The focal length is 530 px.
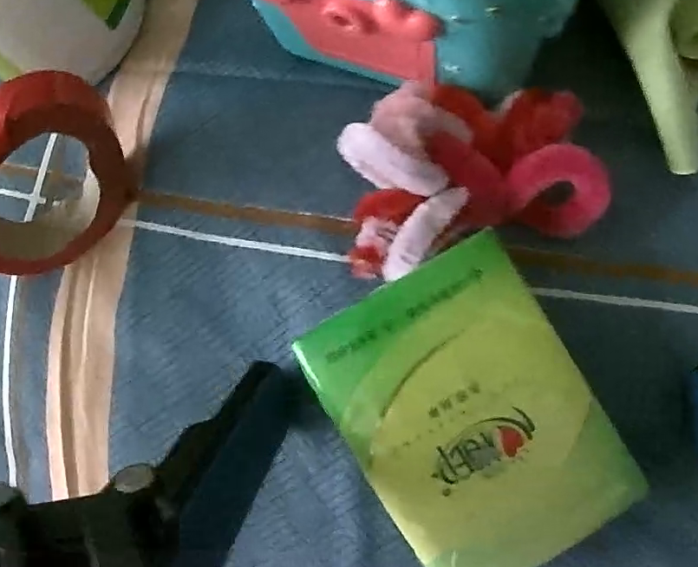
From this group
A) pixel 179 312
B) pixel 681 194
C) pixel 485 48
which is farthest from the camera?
pixel 179 312

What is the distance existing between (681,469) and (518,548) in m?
0.045

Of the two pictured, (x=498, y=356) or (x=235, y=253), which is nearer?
(x=498, y=356)

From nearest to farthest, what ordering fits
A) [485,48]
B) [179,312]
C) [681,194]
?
[485,48] → [681,194] → [179,312]

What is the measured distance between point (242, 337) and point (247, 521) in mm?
43

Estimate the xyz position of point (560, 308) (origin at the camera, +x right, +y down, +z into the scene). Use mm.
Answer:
(44, 6, 107)

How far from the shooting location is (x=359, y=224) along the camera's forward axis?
11.8 cm

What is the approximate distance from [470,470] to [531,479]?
0.011m

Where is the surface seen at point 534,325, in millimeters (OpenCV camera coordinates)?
(31, 8, 87)

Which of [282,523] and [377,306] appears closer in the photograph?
[377,306]

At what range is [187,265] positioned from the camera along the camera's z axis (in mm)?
127

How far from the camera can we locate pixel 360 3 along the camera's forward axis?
8.3 cm

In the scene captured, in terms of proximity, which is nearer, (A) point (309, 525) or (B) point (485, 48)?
(B) point (485, 48)

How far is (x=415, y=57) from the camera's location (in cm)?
9.7

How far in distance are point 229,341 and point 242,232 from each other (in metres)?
0.025

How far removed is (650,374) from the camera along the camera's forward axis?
101mm

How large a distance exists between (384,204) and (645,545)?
95 millimetres

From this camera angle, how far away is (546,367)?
8.6 centimetres

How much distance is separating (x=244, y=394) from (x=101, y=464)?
0.057 m

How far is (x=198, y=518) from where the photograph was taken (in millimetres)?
79

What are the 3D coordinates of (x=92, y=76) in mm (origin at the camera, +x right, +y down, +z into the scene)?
(-79, -56, 137)

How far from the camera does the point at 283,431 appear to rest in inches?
4.43

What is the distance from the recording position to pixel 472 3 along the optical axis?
70mm
